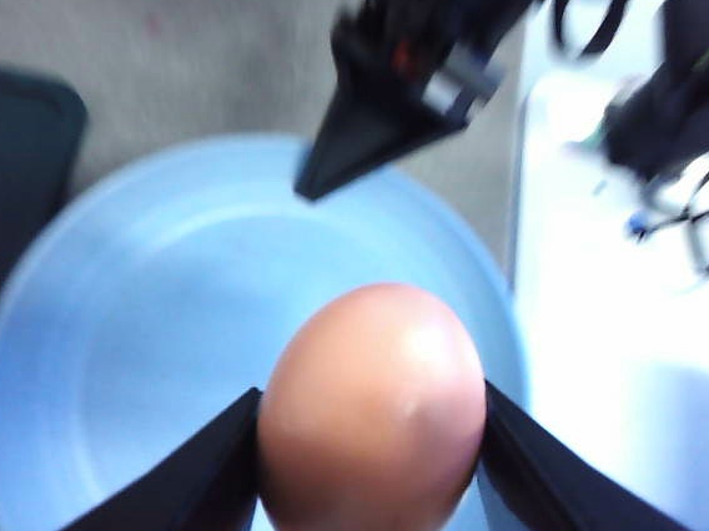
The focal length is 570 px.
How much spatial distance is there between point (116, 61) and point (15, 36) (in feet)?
0.20

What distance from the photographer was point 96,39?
359 mm

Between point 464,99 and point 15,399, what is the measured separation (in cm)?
22.0

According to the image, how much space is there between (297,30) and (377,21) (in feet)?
0.63

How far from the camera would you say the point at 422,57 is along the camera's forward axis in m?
0.21

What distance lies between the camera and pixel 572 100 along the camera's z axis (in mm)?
395

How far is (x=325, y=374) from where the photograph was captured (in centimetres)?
9.2

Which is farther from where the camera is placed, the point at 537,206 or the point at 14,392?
the point at 537,206

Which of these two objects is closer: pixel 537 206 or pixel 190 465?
pixel 190 465

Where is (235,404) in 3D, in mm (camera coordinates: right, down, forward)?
(-24, 28, 115)

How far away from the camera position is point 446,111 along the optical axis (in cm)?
21.7

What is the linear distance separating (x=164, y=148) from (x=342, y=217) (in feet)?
0.38

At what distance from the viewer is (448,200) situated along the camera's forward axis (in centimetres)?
36.2

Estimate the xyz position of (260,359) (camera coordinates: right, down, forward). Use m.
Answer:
(-0.049, 0.049, 0.298)

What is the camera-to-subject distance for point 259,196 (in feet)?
1.08

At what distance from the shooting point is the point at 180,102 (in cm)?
35.5

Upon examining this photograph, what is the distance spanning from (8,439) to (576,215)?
1.094 feet

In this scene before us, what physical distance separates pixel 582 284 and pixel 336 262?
16.0cm

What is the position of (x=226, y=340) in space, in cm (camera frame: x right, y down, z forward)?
(-6.6, 3.9, 29.8)

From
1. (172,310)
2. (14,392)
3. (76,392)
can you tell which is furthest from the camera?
(172,310)

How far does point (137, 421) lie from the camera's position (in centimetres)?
27.3

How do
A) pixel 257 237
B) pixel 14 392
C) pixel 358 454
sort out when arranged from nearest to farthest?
pixel 358 454 < pixel 14 392 < pixel 257 237

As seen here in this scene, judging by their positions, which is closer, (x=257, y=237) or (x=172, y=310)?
(x=172, y=310)
